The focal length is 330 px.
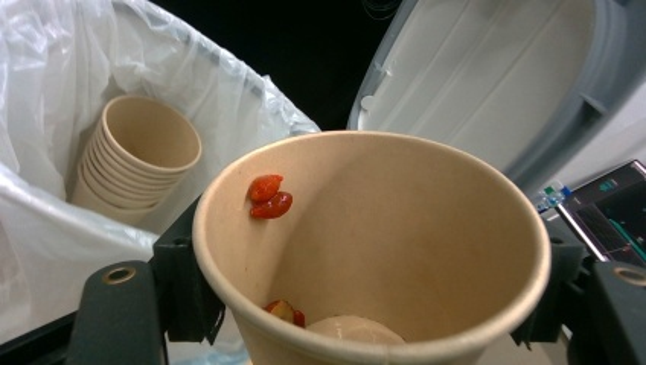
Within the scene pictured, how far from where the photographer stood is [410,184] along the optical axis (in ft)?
0.36

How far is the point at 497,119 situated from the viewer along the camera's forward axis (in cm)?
15.3

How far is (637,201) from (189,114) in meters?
1.77

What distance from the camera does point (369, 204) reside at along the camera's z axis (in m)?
0.12

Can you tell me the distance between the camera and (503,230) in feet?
0.27

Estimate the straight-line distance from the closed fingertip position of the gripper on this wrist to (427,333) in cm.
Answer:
5.3

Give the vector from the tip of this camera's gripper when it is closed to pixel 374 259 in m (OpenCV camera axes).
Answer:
(0.012, 0.024, 0.020)

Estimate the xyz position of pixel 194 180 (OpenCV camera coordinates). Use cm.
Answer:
(-12.5, -0.2, 32.4)

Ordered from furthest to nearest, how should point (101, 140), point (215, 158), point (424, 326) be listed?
1. point (215, 158)
2. point (101, 140)
3. point (424, 326)

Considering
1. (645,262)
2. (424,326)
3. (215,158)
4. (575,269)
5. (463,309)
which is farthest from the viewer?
(645,262)

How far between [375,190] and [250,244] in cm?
4.8

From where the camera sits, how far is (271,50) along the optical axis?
4.800ft

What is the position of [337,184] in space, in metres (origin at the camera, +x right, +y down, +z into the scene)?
(0.005, 0.001, 0.119)

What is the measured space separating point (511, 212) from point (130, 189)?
0.26 m

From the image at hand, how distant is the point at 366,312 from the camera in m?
0.15

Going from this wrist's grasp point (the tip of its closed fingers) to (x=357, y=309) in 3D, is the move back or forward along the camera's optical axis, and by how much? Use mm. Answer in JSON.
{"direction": "forward", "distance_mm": 35}

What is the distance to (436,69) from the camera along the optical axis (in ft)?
0.68

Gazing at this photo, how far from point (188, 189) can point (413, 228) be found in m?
0.27

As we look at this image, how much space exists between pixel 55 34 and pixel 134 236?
0.13m

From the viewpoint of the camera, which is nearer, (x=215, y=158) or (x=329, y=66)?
(x=215, y=158)

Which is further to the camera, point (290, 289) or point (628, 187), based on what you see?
point (628, 187)

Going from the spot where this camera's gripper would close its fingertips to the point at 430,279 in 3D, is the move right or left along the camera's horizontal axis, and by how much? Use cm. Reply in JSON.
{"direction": "right", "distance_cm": 2.8}

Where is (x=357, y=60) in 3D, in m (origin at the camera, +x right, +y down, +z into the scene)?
(0.156, -0.545, 1.471)

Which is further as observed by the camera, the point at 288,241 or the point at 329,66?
the point at 329,66

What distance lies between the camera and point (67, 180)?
274mm

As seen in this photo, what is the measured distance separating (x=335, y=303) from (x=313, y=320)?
0.041 feet

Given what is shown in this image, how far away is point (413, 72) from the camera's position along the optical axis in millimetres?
228
